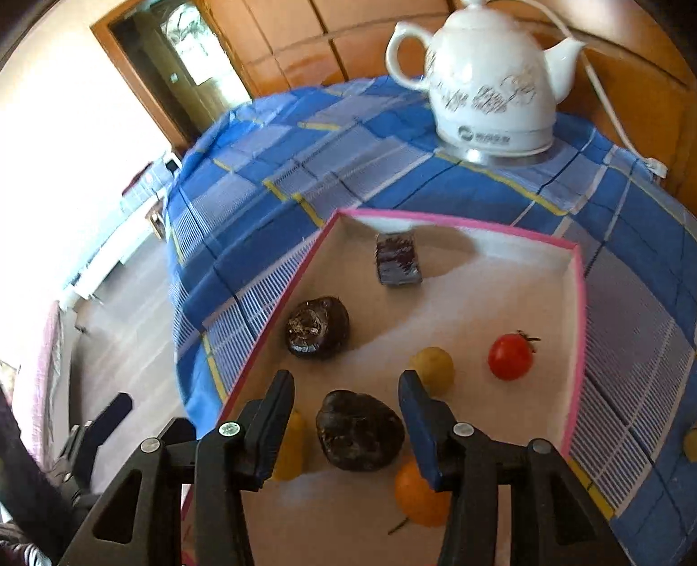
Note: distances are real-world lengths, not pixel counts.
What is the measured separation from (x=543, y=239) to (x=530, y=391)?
0.096m

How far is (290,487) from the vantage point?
5.26 inches

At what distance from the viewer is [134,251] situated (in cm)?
184.1

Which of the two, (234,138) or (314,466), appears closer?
(314,466)

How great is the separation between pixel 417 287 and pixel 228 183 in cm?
39.5

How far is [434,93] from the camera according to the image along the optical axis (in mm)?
236

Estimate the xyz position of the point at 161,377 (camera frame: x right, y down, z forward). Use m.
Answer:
(-0.823, 0.402, 0.963)

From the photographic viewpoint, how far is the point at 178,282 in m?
0.288

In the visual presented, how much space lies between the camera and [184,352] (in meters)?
0.227

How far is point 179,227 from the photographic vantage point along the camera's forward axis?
40.5cm

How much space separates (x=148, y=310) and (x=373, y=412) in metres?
1.646

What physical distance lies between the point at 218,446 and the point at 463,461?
6.9cm

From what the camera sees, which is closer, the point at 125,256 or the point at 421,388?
the point at 421,388

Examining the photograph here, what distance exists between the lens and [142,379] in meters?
0.995

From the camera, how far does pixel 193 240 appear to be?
0.352 meters

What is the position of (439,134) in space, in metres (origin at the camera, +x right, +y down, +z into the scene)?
(0.108, -0.178, 0.284)

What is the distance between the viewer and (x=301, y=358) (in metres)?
0.175

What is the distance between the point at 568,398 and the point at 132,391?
1.553 meters

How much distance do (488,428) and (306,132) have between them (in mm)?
491

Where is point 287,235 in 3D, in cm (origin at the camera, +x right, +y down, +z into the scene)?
(-5.8, -4.6, 26.2)

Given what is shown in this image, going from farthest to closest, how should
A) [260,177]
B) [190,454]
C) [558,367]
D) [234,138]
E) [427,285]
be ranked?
1. [234,138]
2. [260,177]
3. [427,285]
4. [558,367]
5. [190,454]

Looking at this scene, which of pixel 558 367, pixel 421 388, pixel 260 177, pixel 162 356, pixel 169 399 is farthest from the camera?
pixel 162 356

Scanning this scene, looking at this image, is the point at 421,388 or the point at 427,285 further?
the point at 427,285
